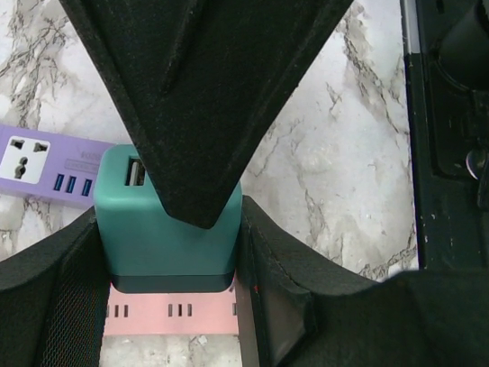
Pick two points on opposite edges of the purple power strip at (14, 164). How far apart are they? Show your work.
Actual span ≈ 5.0 cm
Edges: (10, 193), (21, 128)
Apparent span = sqrt((21 - 10)^2 + (193 - 128)^2) = 66 px
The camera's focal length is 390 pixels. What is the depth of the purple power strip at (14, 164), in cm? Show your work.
Distance from the camera = focal length * actual span / apparent span = 390 * 5.0 / 66 = 29.5 cm
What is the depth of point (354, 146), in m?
0.31
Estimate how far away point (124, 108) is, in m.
0.08
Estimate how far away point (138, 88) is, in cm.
7.9
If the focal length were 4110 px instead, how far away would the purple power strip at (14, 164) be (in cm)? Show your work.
Distance from the camera = focal length * actual span / apparent span = 4110 * 5.0 / 66 = 311.4 cm
